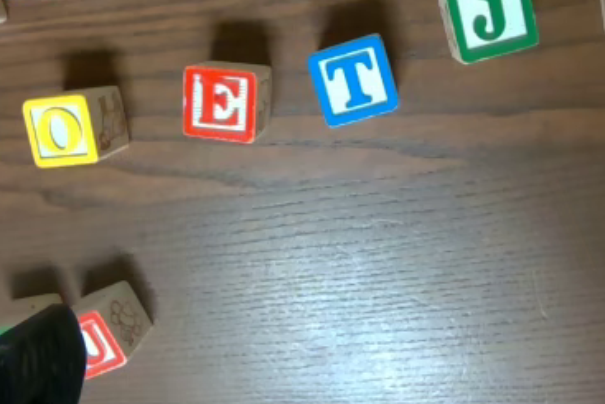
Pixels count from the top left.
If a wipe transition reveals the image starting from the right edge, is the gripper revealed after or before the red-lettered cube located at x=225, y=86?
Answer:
before
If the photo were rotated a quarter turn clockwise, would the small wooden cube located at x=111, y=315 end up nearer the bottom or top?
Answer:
top
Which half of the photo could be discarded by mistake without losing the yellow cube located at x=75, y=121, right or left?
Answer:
right
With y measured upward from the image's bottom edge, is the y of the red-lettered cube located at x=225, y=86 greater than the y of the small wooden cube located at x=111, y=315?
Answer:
yes
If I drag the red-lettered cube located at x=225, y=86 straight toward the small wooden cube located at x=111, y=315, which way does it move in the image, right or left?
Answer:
left
